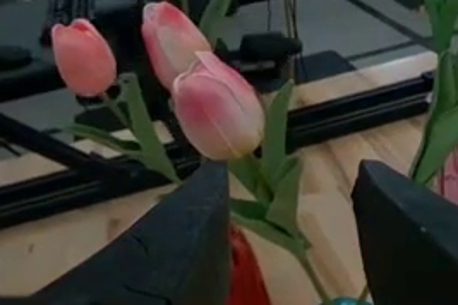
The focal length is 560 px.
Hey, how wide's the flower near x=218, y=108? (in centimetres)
around 4.1 centimetres
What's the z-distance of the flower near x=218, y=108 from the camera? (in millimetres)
around 208 millimetres
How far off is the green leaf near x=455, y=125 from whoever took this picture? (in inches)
around 12.2 inches
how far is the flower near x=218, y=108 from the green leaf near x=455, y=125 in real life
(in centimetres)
around 16.3 centimetres
